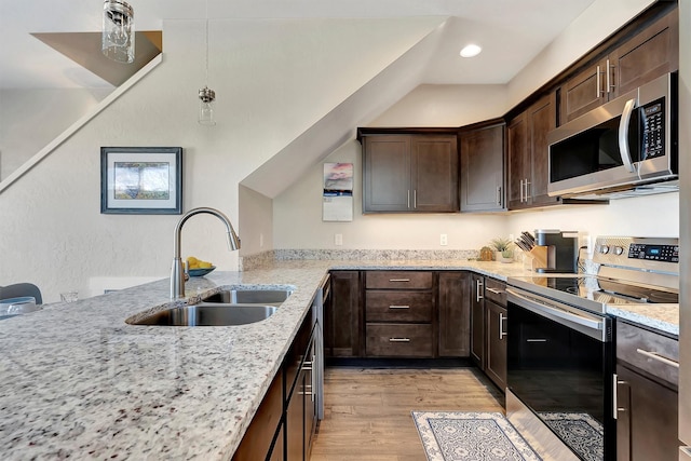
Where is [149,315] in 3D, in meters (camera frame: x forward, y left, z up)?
(1.20, 0.70, -0.30)

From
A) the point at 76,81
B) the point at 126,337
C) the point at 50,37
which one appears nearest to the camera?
the point at 126,337

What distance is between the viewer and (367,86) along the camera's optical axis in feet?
7.98

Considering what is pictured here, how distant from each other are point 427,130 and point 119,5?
2409 mm

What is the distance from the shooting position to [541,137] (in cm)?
230

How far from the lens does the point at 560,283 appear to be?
72.9 inches

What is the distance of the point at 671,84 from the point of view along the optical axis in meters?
1.30

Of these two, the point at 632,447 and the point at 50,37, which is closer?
the point at 632,447

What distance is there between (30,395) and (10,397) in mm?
30

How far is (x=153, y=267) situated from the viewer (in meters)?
2.41

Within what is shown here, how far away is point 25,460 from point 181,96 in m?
2.49

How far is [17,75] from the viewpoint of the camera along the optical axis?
10.2 feet

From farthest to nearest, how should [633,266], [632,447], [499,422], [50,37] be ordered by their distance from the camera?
[50,37] > [499,422] > [633,266] > [632,447]

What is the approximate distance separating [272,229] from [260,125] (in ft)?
4.19

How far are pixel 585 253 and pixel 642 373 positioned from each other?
130 cm

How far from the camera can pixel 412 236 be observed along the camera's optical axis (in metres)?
3.43

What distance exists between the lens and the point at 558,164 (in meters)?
2.02

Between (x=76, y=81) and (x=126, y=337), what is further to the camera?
(x=76, y=81)

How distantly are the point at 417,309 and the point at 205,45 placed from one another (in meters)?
2.59

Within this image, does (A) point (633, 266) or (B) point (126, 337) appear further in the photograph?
(A) point (633, 266)

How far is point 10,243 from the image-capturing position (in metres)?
2.36

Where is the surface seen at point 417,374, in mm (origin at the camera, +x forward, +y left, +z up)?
(2730, -585, -1170)

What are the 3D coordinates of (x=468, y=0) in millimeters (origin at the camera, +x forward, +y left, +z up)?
(2133, -780, 1463)
